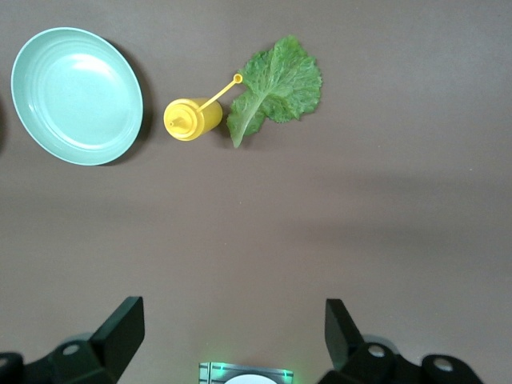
Depth aside, aligning with the leaf needs a move of 4.9 centimeters to the right and 19.7 centimeters up.
The move that takes the tool tip to the yellow squeeze bottle, in its own frame, is 6.3 centimeters to the left, 12.1 centimeters up and 19.3 centimeters forward.
Along the gripper's pointing direction, the leaf lies ahead of the fingertips by 31.0 centimeters.
